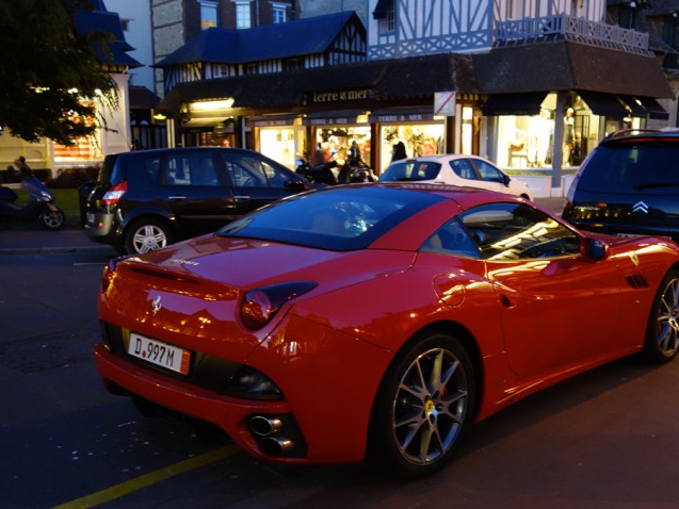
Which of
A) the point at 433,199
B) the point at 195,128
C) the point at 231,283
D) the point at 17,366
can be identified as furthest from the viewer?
the point at 195,128

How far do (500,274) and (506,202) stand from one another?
65cm

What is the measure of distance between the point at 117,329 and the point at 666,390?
12.4ft

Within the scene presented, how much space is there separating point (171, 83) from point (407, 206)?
110 ft

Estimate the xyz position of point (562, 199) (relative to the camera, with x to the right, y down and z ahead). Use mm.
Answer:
(6811, -1677, 21026)

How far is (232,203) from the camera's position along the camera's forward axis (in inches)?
415

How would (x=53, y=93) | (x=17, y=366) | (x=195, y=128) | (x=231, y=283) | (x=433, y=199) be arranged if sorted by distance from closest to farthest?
(x=231, y=283)
(x=433, y=199)
(x=17, y=366)
(x=53, y=93)
(x=195, y=128)

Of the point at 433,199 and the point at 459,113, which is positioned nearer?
the point at 433,199

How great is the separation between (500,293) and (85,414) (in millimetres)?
2729

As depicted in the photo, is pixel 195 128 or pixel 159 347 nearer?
pixel 159 347

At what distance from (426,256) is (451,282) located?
0.21 metres

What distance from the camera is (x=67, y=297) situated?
8014mm

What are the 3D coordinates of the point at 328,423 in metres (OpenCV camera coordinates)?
(-0.05, 0.77, 3.18)

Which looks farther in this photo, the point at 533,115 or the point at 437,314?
the point at 533,115

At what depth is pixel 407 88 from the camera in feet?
72.7

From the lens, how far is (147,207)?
10.2m

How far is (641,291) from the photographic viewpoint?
5066 mm

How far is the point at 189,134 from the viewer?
111ft

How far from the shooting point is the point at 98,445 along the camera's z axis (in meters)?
4.04

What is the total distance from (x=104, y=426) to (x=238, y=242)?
4.69 ft

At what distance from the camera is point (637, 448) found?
13.0ft

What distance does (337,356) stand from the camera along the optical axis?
313 centimetres

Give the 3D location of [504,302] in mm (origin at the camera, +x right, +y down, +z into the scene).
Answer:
(933, 274, 3896)
